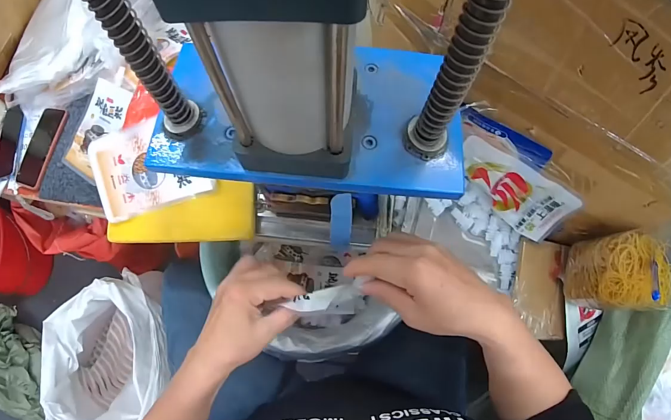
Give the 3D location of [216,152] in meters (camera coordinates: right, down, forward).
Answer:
(-0.083, -0.040, 0.246)

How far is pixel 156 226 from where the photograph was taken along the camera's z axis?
0.44 m

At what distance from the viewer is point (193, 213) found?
44.8cm

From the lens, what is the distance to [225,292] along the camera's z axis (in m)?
0.31

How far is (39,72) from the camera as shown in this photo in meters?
0.48

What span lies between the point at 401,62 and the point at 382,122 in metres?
0.06

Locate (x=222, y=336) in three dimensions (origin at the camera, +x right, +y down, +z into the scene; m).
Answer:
(-0.097, 0.114, 0.300)

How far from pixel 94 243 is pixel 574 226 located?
901 millimetres

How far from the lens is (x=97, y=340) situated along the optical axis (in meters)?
0.92

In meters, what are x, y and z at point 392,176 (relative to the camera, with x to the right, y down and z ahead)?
(0.039, -0.022, 0.248)

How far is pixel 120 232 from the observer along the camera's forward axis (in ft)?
1.44

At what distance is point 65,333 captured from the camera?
2.120 ft

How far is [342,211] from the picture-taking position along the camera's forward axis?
0.41 m

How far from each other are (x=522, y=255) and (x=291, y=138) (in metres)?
0.36

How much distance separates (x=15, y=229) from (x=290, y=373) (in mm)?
1050

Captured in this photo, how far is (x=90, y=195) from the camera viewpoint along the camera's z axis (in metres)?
0.48
